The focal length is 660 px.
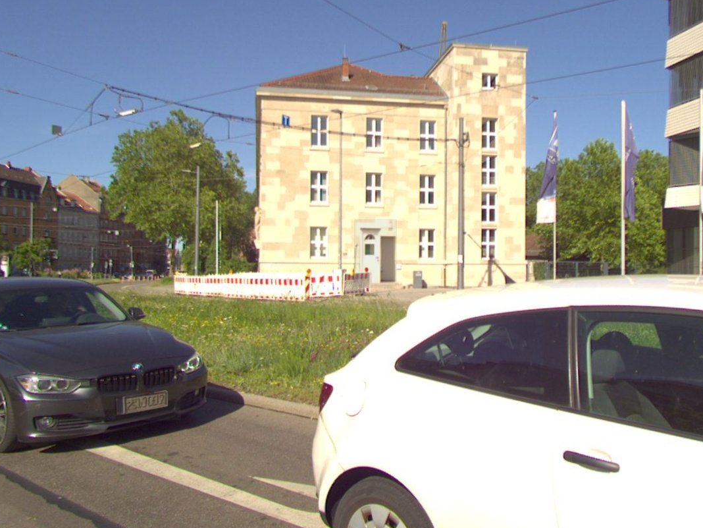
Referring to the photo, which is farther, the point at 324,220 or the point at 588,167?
the point at 588,167

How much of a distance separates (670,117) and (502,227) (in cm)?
1195

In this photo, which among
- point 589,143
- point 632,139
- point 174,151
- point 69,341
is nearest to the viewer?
point 69,341

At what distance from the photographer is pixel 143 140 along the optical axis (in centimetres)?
6910

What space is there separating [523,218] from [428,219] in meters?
6.18

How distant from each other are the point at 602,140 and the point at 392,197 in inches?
1412

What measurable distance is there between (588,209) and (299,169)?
115 ft

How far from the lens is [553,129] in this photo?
24303mm

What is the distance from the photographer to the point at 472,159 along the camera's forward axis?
42.1 meters

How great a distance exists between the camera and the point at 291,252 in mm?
41886

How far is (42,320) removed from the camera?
24.5 ft

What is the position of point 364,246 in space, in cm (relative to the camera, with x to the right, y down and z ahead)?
(88, -108, 4295)

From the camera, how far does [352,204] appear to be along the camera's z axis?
42524 mm

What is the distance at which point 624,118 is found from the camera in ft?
74.6

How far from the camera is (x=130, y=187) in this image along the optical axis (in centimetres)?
6236

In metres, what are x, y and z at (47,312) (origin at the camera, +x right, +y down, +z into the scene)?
(-3.46, 0.53, 7.60)

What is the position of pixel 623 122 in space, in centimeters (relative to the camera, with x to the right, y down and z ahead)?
(955, -482, 2275)

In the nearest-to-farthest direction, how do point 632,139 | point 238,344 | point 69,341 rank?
point 69,341
point 238,344
point 632,139

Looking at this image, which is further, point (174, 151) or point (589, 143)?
point (589, 143)

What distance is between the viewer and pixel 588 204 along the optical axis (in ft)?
213

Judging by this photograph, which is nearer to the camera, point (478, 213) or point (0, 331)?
point (0, 331)

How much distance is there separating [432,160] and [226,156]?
31.8 meters

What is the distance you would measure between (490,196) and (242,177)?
3440 cm
